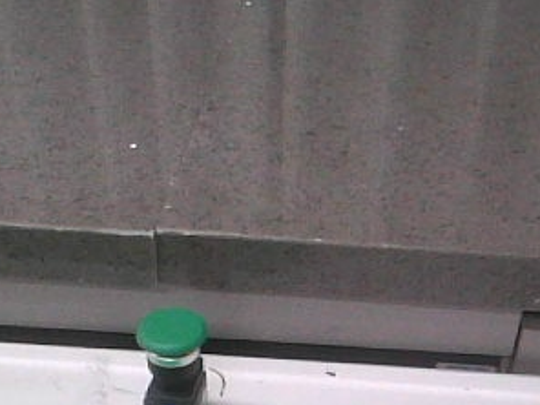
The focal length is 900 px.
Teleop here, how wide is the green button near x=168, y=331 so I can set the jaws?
37 mm
